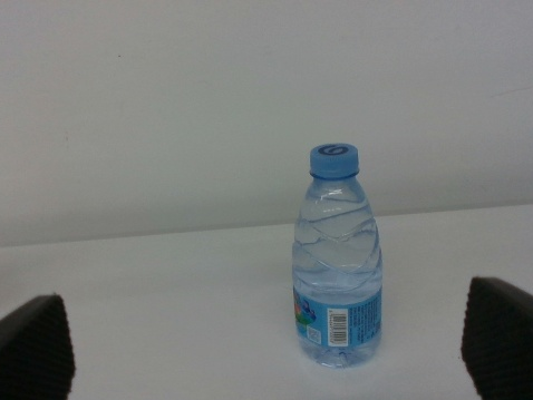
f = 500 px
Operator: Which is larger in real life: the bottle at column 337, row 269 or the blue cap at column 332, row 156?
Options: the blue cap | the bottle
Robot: the bottle
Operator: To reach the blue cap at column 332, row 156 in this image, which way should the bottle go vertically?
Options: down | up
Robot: up
